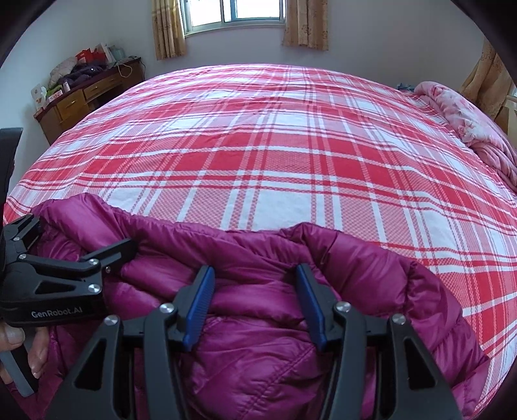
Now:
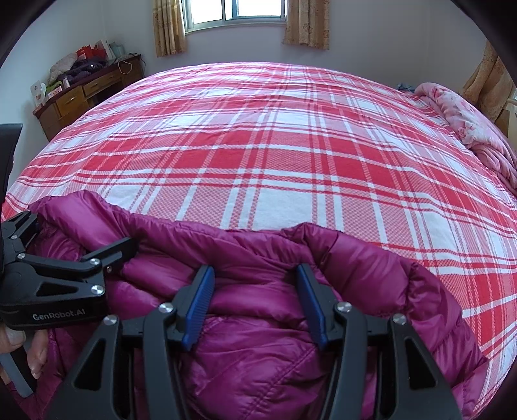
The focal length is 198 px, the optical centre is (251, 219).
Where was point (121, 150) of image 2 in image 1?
[122, 154]
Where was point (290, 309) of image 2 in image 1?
[289, 310]
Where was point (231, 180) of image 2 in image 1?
[231, 182]
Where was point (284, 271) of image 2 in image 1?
[283, 271]
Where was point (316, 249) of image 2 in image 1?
[315, 249]
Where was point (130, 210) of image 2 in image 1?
[131, 212]
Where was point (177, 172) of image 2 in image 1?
[177, 175]
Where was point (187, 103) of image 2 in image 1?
[187, 106]
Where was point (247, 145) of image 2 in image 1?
[247, 147]
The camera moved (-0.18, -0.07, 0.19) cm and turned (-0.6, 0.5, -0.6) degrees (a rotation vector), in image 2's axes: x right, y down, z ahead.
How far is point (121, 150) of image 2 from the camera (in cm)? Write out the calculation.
Match in image 1: (122, 154)
Lens distortion: too large to triangulate
Depth by eye ≈ 22.6 cm
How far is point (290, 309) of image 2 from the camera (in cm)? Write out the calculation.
Match in image 1: (289, 310)
Lens distortion: too large to triangulate
Depth by eye ≈ 10.1 cm
